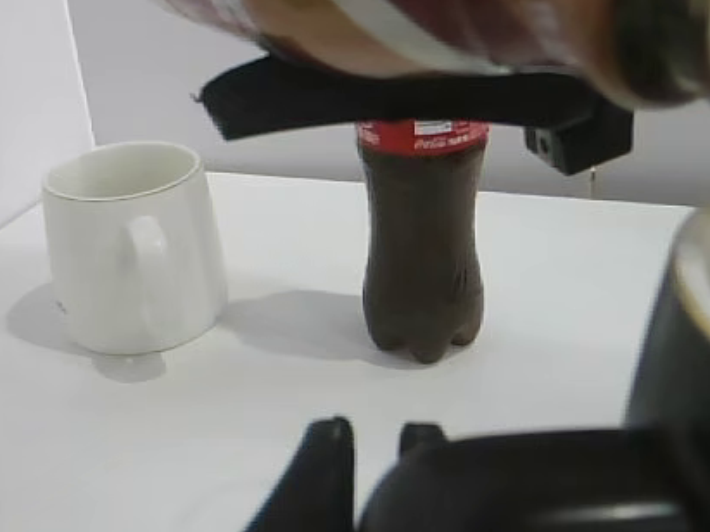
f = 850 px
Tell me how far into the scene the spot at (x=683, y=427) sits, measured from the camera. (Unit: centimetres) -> 7.6
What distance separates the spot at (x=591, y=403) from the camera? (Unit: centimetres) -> 39.7
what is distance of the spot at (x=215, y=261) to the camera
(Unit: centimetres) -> 46.7
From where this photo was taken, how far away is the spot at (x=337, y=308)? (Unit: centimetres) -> 48.3
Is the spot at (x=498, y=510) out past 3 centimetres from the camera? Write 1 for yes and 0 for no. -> 1
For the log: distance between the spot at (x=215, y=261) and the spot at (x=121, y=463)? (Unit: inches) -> 5.2
